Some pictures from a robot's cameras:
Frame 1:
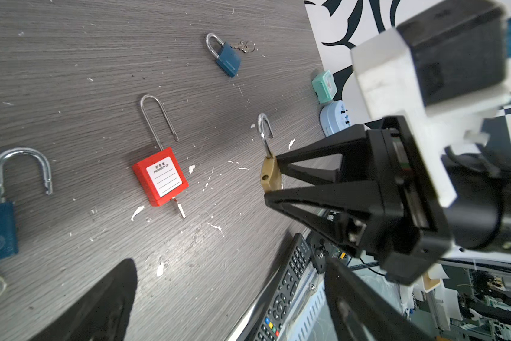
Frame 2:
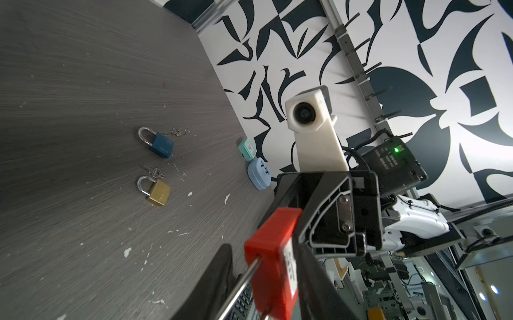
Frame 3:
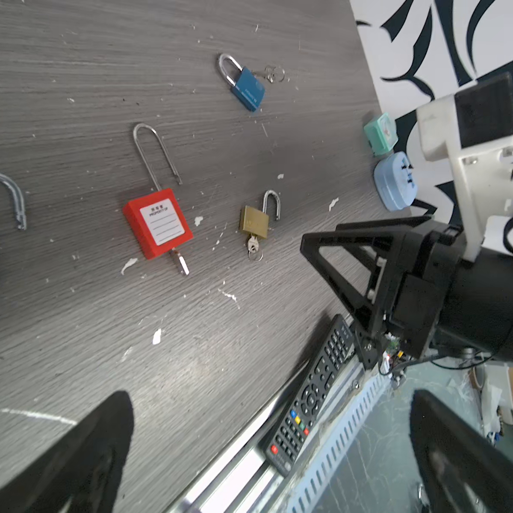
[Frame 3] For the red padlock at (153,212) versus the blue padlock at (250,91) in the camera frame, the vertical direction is down.
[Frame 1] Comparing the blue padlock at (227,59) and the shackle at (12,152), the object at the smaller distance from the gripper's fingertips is the shackle.
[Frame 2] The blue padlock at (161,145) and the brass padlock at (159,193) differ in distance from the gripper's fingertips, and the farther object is the blue padlock.
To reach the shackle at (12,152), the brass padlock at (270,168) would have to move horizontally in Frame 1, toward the left.
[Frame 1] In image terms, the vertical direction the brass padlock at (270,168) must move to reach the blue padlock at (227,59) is up.
